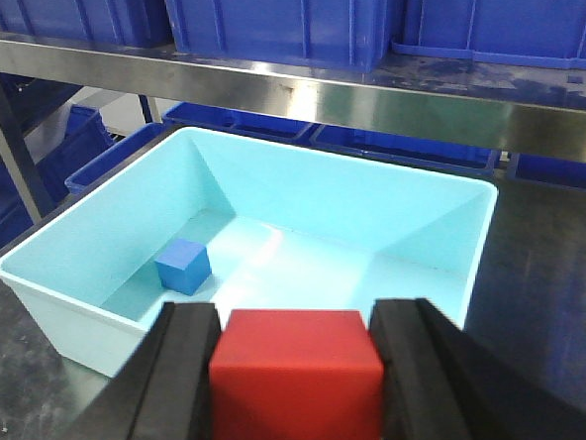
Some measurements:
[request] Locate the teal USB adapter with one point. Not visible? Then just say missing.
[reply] missing
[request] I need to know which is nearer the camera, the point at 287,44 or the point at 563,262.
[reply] The point at 563,262.
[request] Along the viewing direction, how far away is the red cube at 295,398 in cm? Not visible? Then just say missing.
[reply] 9.7 cm.
